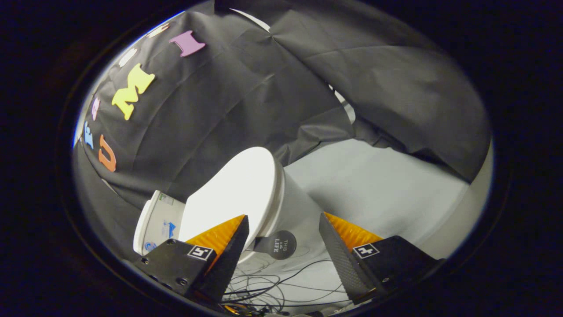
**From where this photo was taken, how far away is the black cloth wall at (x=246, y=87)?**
Approx. 74.7 cm.

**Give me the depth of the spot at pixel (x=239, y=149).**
Approx. 98.9 cm.

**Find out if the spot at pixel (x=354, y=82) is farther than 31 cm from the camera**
Yes.

